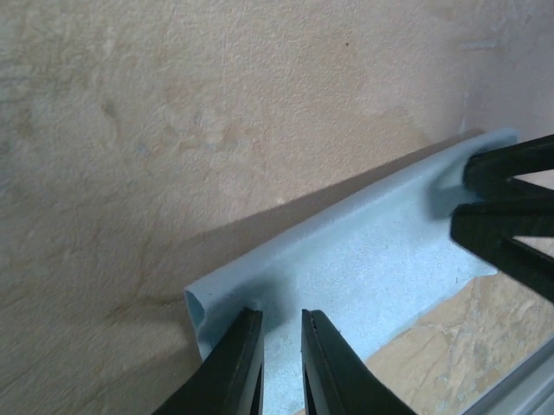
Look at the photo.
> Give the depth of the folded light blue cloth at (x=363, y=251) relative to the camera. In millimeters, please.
115 millimeters
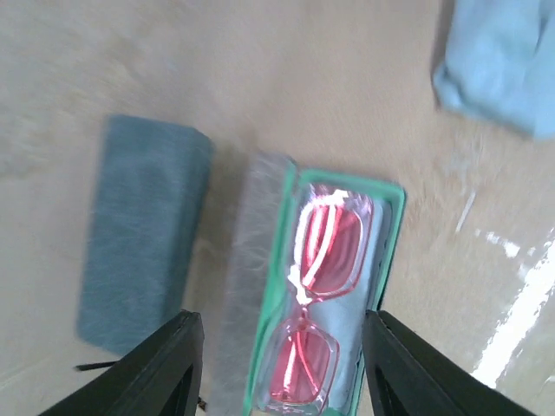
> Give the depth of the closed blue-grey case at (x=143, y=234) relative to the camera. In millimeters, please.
217 millimeters
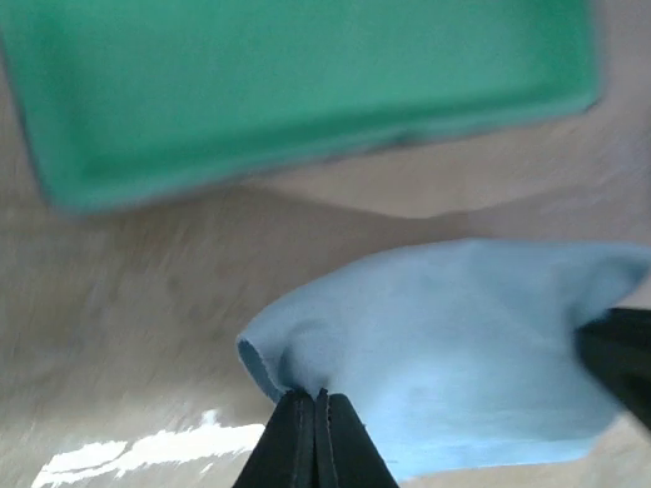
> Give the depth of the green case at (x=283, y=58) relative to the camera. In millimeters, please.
134 millimeters
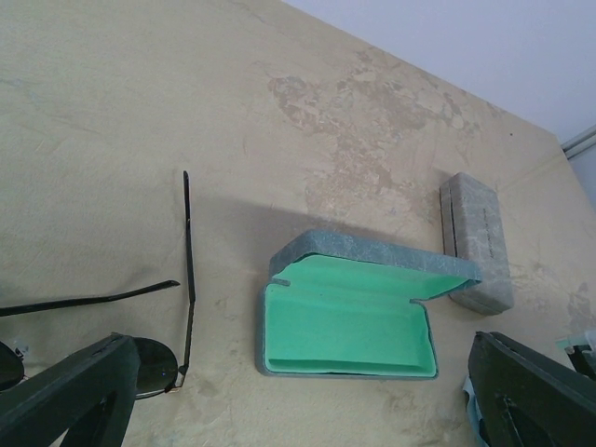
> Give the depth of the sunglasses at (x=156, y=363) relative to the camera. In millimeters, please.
194 millimeters
